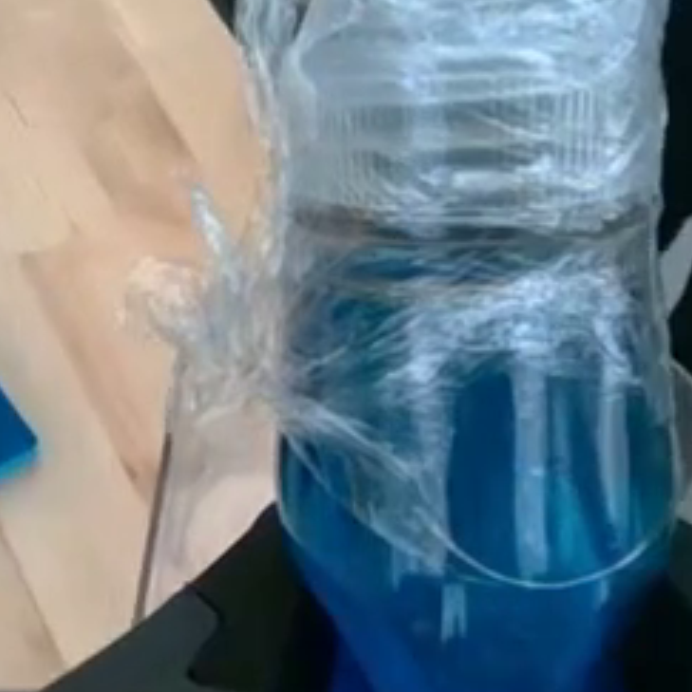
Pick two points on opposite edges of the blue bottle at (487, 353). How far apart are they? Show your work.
Real span ~ 3.3 cm
Edges: (254, 353), (667, 353)
Span in pixels = 667 - 254 = 413 px
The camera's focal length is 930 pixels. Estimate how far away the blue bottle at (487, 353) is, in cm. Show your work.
Depth = focal length * real span / span in pixels = 930 * 3.3 / 413 = 7.4 cm
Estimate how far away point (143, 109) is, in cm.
42.8
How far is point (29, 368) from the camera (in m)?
0.34
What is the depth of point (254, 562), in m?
0.08
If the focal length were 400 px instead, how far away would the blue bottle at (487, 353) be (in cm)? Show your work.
Depth = focal length * real span / span in pixels = 400 * 3.3 / 413 = 3.2 cm
